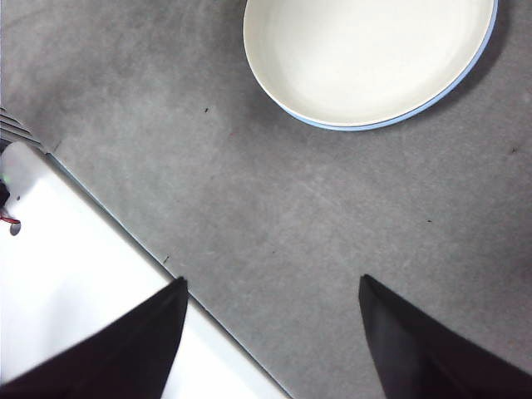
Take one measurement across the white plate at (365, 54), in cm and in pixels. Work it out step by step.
True span ≈ 18.1 cm
Edge pixels: (249, 66), (473, 66)
Span in the image = 473 - 249 = 224 px
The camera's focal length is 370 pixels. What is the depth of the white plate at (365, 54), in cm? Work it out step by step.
Distance from the camera = focal length * true span / span in the image = 370 * 18.1 / 224 = 29.9 cm
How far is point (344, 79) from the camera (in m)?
0.331
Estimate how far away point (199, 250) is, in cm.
36.0
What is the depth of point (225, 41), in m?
0.399
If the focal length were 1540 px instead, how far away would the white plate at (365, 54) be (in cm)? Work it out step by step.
Distance from the camera = focal length * true span / span in the image = 1540 * 18.1 / 224 = 124.4 cm
